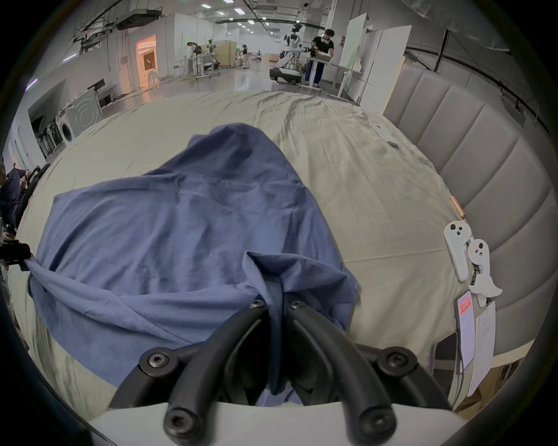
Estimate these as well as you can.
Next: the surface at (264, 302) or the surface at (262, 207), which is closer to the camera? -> the surface at (264, 302)
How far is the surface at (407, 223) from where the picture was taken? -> 233 mm
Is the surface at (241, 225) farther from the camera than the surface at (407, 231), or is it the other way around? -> the surface at (407, 231)
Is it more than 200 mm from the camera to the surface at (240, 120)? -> yep
